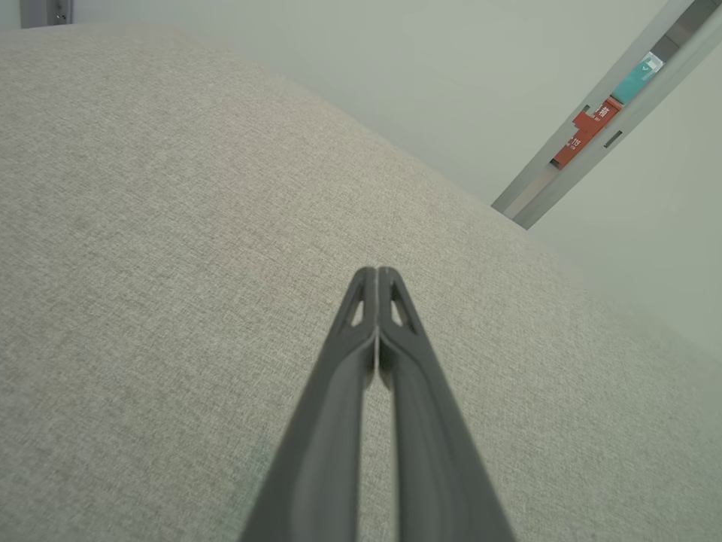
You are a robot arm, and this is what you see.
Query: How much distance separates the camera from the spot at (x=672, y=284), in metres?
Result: Its depth is about 0.755 metres.
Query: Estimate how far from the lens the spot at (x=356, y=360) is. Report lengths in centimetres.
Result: Approximately 7.4 centimetres.
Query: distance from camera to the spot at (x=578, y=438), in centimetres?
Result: It's about 23.8 centimetres away.
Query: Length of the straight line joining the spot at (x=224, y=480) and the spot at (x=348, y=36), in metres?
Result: Roughly 0.699 metres.
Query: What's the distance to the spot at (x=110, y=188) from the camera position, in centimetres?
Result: I'd estimate 20.3 centimetres.
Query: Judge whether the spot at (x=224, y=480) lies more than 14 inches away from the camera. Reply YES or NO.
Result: NO
